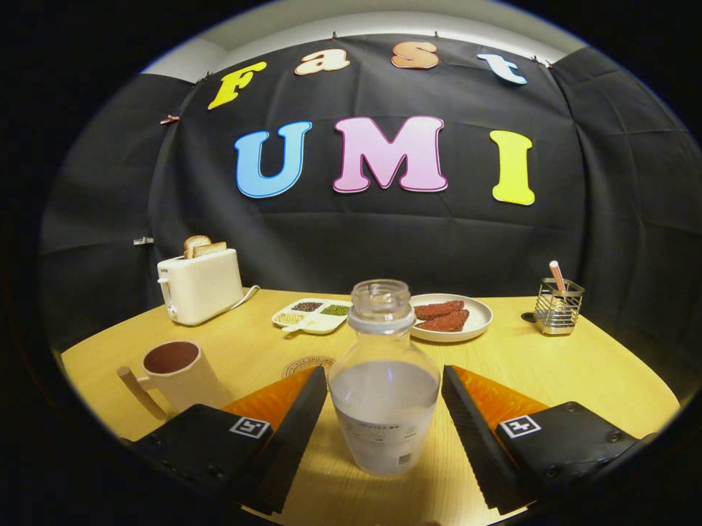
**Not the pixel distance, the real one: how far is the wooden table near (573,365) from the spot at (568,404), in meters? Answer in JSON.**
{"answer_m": 0.275}

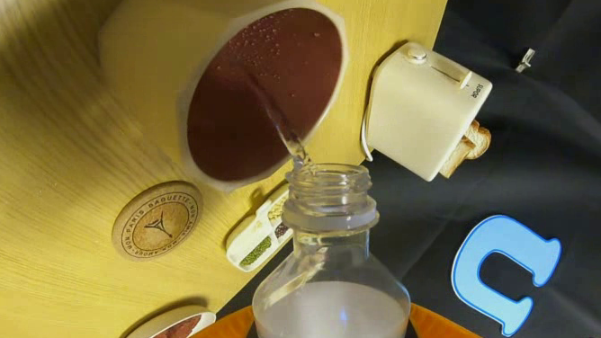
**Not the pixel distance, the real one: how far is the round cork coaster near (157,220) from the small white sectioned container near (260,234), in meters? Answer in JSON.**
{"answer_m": 0.168}

